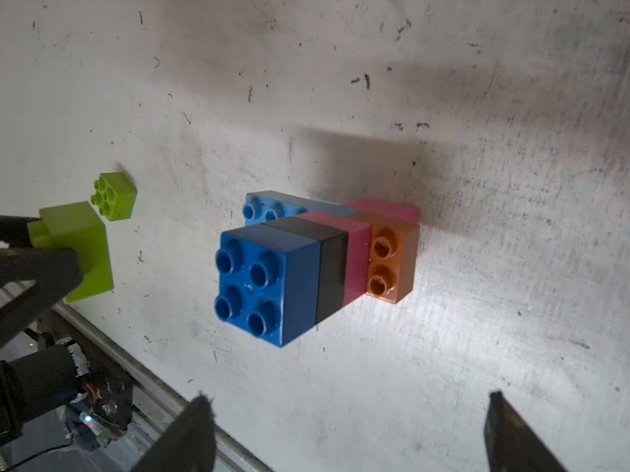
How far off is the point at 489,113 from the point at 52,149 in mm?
462 millimeters.

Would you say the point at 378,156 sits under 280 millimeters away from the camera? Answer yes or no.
Yes.

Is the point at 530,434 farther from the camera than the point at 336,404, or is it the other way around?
The point at 336,404.

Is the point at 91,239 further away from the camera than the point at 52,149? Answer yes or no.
No.

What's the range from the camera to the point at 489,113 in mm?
181 millimeters.

